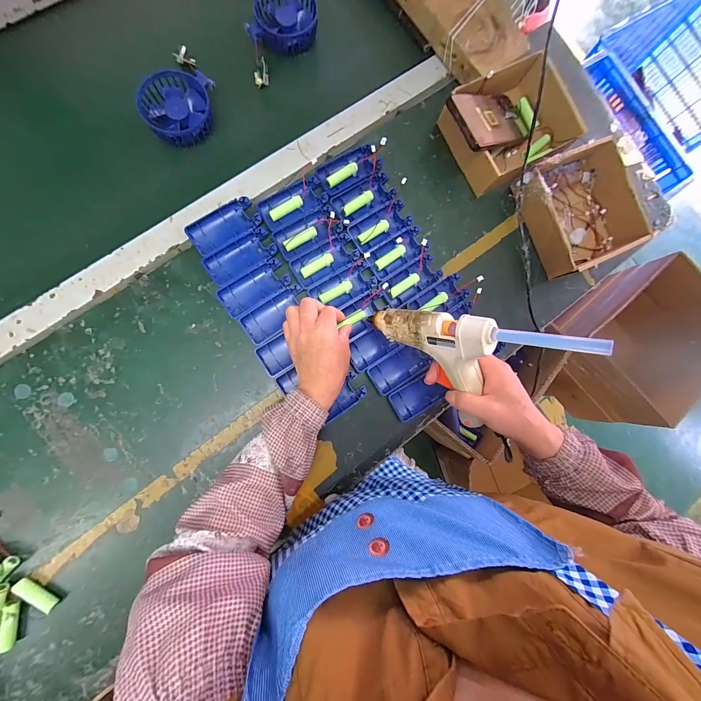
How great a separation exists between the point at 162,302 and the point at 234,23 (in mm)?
494

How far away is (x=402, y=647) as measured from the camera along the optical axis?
0.18m

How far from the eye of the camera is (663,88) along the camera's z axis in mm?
1238

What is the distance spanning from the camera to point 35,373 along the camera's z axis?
371 millimetres

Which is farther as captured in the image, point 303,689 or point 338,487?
point 338,487

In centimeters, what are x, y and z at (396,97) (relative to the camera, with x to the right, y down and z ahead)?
(6.9, -38.0, 44.7)

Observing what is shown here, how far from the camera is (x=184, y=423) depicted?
0.39 metres

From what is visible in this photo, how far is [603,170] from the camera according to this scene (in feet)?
1.50

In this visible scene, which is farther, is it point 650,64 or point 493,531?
point 650,64

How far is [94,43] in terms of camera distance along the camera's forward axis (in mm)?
463

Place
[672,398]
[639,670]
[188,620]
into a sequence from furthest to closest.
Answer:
[672,398], [188,620], [639,670]

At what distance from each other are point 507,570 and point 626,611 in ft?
0.21

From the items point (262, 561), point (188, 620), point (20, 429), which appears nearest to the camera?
point (188, 620)

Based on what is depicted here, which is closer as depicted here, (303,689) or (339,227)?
(303,689)

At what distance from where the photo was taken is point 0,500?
355 mm

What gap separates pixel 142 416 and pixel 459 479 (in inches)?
34.94

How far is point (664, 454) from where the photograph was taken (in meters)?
1.27

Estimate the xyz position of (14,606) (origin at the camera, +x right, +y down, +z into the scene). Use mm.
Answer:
(-392, 298, 347)

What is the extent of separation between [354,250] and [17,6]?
1.803ft

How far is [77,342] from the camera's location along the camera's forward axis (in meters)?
0.38

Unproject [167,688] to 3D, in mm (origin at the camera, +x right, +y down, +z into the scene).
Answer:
(-120, 221, 195)

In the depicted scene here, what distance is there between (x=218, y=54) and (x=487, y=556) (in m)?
0.80

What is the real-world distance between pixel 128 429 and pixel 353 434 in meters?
0.29
